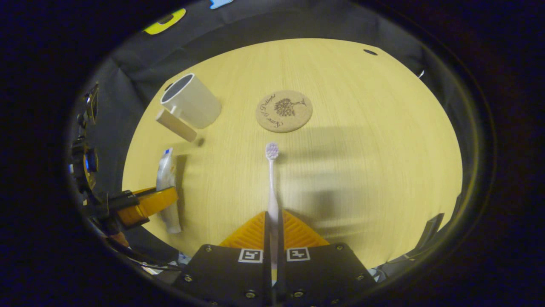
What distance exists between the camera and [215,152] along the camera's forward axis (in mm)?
202

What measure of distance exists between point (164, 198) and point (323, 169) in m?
0.217

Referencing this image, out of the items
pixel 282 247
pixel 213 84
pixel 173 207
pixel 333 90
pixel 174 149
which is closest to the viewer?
pixel 282 247

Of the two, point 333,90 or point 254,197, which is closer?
point 254,197

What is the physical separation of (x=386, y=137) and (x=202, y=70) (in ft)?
1.976

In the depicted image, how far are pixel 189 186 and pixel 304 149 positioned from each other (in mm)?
192

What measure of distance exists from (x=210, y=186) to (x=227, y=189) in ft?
0.098

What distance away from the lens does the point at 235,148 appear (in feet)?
0.643

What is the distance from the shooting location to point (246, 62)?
0.307 metres

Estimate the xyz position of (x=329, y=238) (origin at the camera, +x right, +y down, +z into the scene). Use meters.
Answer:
(0.067, 0.109, 0.125)

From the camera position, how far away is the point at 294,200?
15.2cm

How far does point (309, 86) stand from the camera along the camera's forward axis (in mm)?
210

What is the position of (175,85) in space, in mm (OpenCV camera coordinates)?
(-179, -149, 167)

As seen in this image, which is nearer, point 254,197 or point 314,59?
point 254,197

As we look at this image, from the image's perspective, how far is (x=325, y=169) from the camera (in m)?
0.156

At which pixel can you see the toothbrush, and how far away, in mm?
(272, 187), 154 mm

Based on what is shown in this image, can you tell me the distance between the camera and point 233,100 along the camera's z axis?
0.782 feet

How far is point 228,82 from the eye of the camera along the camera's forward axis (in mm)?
273
